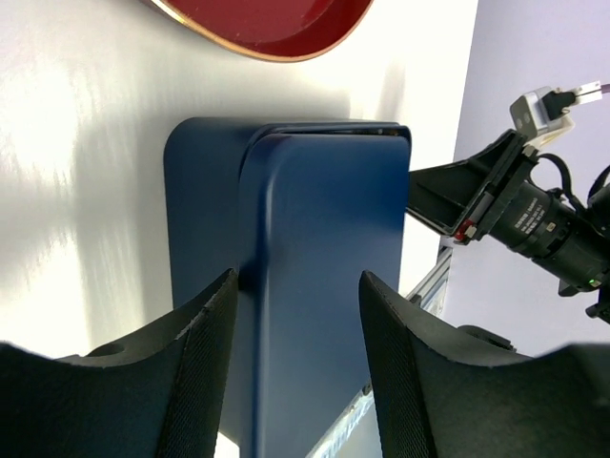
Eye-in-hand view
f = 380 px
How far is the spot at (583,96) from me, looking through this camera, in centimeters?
31.2 centimeters

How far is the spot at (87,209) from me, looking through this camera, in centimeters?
15.6 centimeters

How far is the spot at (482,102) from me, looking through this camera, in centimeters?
68.2 centimeters

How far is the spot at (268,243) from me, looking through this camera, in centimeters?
15.2 centimeters

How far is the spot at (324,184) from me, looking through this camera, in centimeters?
17.8 centimeters

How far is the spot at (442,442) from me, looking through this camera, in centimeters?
6.5 centimeters

